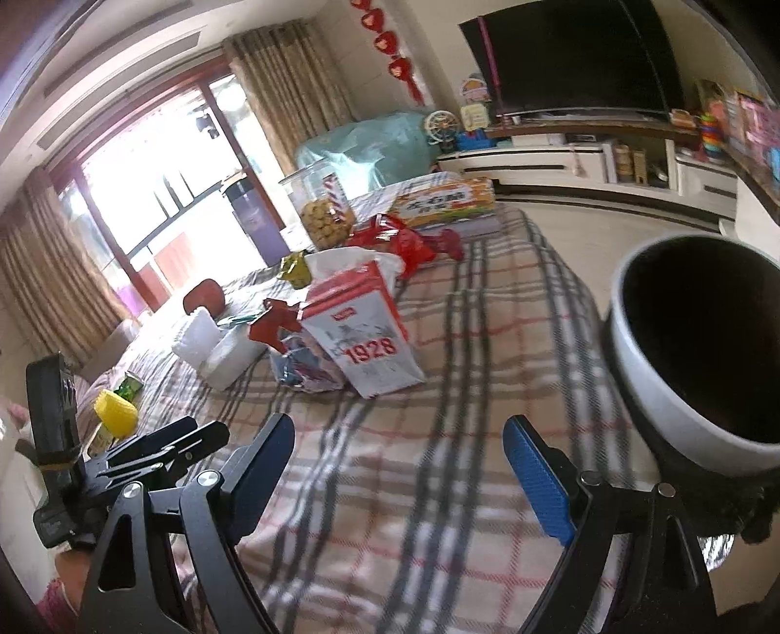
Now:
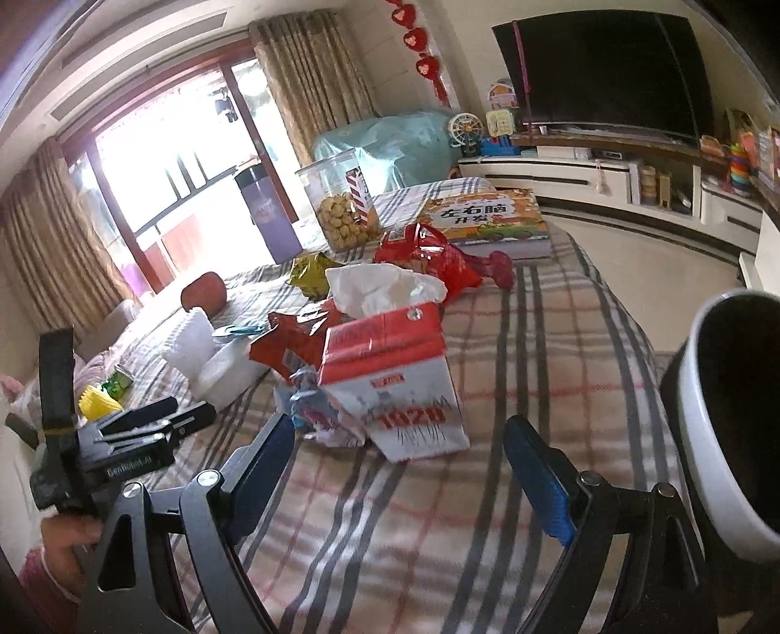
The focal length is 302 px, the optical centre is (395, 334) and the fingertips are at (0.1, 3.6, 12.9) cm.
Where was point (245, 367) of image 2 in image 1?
[246, 347]
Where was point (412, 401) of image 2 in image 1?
[368, 334]
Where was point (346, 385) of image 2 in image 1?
[315, 320]
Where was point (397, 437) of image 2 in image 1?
[364, 372]
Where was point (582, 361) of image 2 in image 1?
[516, 303]
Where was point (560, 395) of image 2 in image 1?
[498, 332]
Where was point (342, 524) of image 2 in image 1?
[325, 449]
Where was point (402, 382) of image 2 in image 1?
[354, 314]
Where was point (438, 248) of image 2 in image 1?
[395, 231]
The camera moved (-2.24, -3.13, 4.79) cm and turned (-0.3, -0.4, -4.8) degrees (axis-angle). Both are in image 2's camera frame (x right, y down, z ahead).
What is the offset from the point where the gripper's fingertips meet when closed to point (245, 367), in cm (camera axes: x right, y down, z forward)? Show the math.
In image 1: (246, 347)
Lens distortion: too large to triangulate
Depth by eye ≈ 24.7 cm
Right of the camera ≈ -13.6 cm
Down from the camera ≈ 3.0 cm
From the fingertips = (right, down, depth) - fingertips = (-13.6, 3.0, 24.7) - (0.1, 3.6, 12.9) = (-13.7, -0.6, 11.8) cm
Would the fingertips close on that exact spot? no
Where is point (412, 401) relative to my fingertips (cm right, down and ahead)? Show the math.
In image 1: (368, 334)
Lens distortion: small
Corrected for the turn = (368, 334) rotated by (0.3, 0.4, 4.8) degrees = (370, 330)
Parallax in y = 330 - 401 = -71 px
Pixels from centre = 330 - 334 = -4 px
Depth = (focal length · move down - pixels from centre · move ahead) / parallax = (302 · (-3.13) - (-4) · 4.79) / (-71) = (-945.26 - (-19.16)) / (-71) = -926.1 / (-71) = 13.0 cm
Right of the camera = (x - centre x) · depth / focal length = (412 - 395) · 13.0 / 302 = 0.7 cm
Down from the camera = (y - centre y) · depth / focal length = (401 - 334) · 13.0 / 302 = 2.9 cm
From the fingertips = (right, down, depth) - fingertips = (0.7, 2.9, 13.0) - (0.1, 3.6, 12.9) = (0.6, -0.7, 0.1) cm
Would the fingertips close on that exact spot? yes
